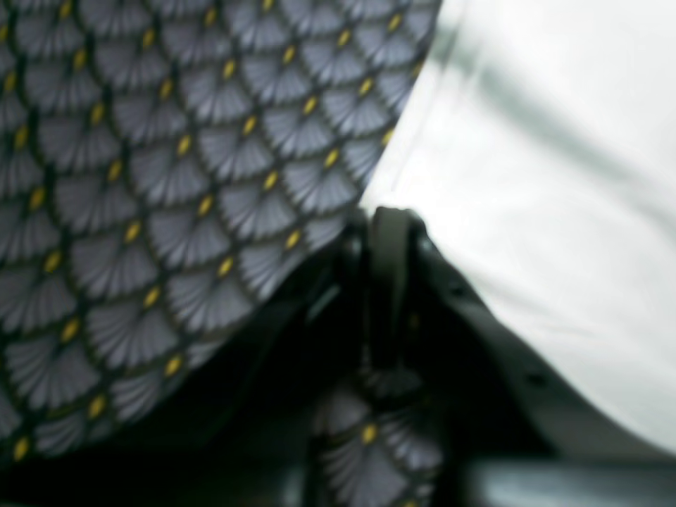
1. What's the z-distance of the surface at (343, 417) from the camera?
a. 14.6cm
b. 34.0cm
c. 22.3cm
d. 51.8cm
a. 14.6cm
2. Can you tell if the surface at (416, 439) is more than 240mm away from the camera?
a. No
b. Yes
a. No
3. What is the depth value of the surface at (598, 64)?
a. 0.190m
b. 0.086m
a. 0.190m
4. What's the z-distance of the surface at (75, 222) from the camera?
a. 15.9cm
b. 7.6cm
a. 15.9cm
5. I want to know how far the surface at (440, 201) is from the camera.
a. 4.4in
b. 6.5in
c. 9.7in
b. 6.5in
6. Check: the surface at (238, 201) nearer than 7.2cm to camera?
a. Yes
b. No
b. No
